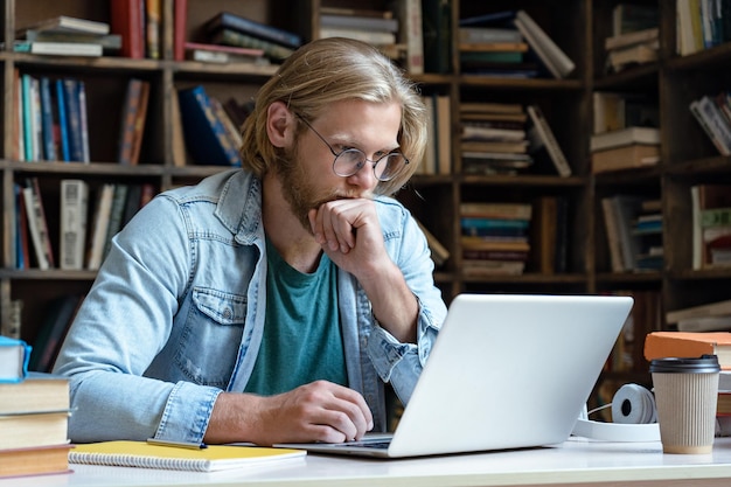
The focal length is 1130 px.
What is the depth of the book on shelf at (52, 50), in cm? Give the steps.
Endpoints: (13, 47), (102, 50)
Physical span ≈ 27.0 cm
Span in the image = √((102 − 13)² + (50 − 47)²) = 89 px
Distance from the camera = focal length × physical span / span in the image = 1130 × 27.0 / 89 = 342.8 cm
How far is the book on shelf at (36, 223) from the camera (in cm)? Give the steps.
Endpoints: (28, 178), (46, 269)
Physical span ≈ 28.4 cm
Span in the image = √((46 − 28)² + (269 − 178)²) = 93 px
Distance from the camera = focal length × physical span / span in the image = 1130 × 28.4 / 93 = 345.1 cm
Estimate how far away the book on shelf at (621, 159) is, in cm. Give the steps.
Endpoints: (592, 162), (659, 152)
Physical span ≈ 22.4 cm
Span in the image = √((659 − 592)² + (162 − 152)²) = 68 px
Distance from the camera = focal length × physical span / span in the image = 1130 × 22.4 / 68 = 372.2 cm
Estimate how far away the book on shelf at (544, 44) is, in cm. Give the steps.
Endpoints: (515, 15), (570, 73)
Physical span ≈ 28.1 cm
Span in the image = √((570 − 515)² + (73 − 15)²) = 80 px
Distance from the camera = focal length × physical span / span in the image = 1130 × 28.1 / 80 = 396.9 cm
